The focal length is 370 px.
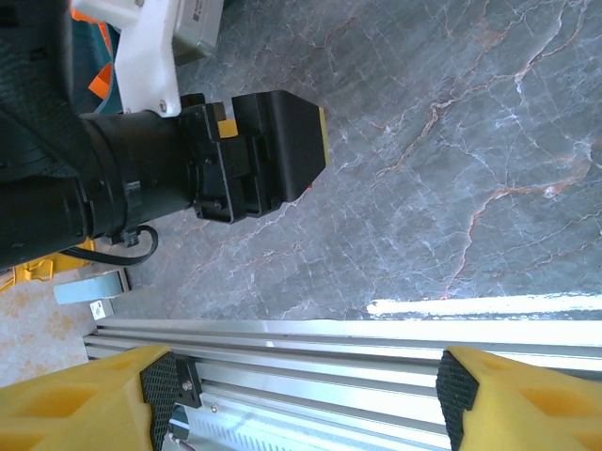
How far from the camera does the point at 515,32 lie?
197 mm

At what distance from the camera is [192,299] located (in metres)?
0.456

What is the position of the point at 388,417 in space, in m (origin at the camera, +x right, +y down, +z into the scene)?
(0.069, 0.162, 0.302)

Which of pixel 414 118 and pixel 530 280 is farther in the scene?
pixel 414 118

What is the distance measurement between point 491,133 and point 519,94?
2.5 cm

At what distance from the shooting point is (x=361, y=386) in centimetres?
31.5

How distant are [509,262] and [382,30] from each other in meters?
0.170

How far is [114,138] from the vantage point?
161 mm

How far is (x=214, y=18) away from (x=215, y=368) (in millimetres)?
395

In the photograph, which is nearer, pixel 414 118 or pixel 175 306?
pixel 414 118

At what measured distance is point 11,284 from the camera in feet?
1.832

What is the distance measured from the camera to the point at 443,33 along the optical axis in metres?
0.220

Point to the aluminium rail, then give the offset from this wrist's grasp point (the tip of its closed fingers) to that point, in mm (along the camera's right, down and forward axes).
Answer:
[376, 348], offset (58, 66, 203)

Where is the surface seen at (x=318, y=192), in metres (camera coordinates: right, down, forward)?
(0.011, -0.025, 0.302)

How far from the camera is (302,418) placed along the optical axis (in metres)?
0.368

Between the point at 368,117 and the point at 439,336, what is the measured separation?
164 millimetres

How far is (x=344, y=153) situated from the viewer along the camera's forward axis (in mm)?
279
